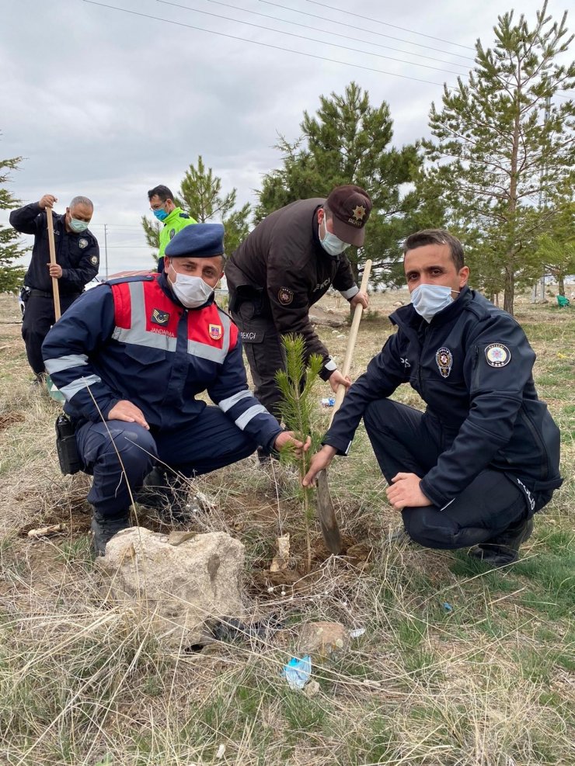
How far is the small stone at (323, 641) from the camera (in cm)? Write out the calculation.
Edges: (298, 639), (349, 639)
Actual span ≈ 18.3 cm
Span in pixels = 349 − 298 = 51 px
Focal length ≈ 580 px
Depth = focal length × actual span ÷ span in pixels = 580 × 18.3 ÷ 51 = 208.1 cm
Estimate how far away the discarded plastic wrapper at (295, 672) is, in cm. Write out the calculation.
Edges: (296, 657), (296, 690)
Actual span ≈ 11.0 cm
Span in pixels = 690 − 657 = 33 px
Depth = focal length × actual span ÷ span in pixels = 580 × 11.0 ÷ 33 = 193.3 cm
